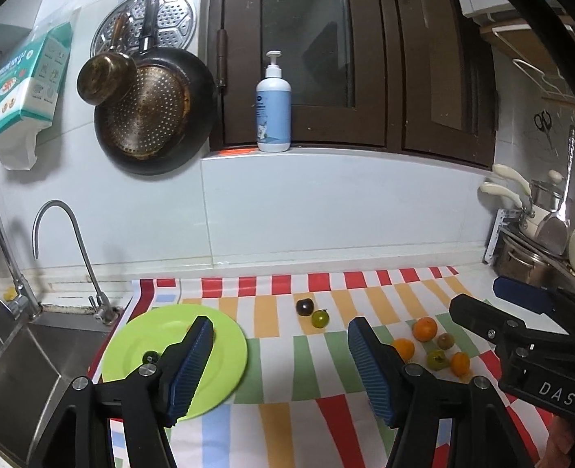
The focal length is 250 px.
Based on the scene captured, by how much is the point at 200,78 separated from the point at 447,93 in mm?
562

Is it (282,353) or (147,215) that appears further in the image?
(147,215)

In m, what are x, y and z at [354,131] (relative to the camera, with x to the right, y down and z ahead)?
(0.140, -0.216, 0.479)

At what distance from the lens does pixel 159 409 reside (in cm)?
5.5

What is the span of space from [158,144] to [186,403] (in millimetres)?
374

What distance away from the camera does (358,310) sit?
0.412 m

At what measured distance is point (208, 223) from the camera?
0.443 metres

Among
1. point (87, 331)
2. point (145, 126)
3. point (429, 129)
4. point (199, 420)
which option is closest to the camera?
point (199, 420)

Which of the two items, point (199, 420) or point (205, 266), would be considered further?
point (205, 266)

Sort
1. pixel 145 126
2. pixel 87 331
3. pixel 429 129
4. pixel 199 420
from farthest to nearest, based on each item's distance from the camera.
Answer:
pixel 429 129 → pixel 87 331 → pixel 145 126 → pixel 199 420

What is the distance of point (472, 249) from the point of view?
21.49 inches

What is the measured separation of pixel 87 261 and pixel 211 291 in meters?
0.248

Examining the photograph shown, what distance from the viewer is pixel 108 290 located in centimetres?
43.8

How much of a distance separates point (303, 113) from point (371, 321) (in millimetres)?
404

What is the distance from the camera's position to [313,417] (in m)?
0.230

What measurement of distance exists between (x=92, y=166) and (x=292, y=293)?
0.467 m

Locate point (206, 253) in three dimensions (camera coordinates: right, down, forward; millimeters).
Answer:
(-157, 36, 466)

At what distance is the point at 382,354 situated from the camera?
0.267 ft

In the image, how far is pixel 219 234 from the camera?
1.492 ft

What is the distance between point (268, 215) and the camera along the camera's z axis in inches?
17.86

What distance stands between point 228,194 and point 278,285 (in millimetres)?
195

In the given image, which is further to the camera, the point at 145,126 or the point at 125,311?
the point at 125,311

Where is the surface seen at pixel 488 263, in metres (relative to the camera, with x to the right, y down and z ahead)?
(0.584, 0.070, 0.552)
